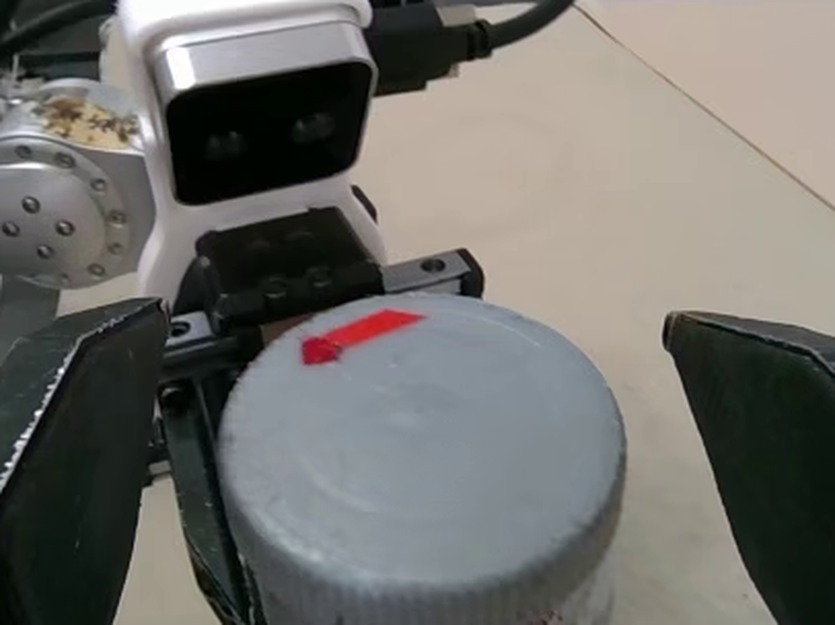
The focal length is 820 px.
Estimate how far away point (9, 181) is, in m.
0.237
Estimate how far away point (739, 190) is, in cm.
43.9
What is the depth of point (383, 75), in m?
0.174
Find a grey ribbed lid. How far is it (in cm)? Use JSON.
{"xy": [420, 484], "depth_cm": 8.7}
